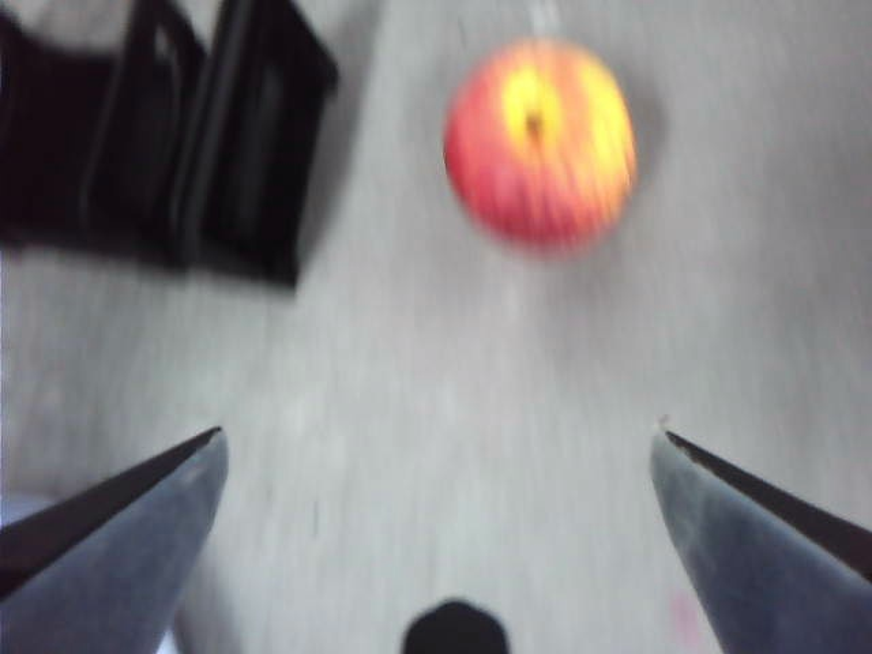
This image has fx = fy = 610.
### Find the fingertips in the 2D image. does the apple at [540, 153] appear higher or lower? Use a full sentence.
In the 2D image, the apple at [540, 153] appears higher than the fingertips.

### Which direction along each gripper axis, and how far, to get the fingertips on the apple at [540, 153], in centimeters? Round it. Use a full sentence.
Move the gripper 3 centimeters right, 5 centimeters up and 11 centimeters forward.

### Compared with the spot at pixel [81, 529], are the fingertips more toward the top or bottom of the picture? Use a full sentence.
The fingertips are nearer the top of the picture than the spot at pixel [81, 529].

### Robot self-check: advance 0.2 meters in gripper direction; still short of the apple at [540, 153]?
No

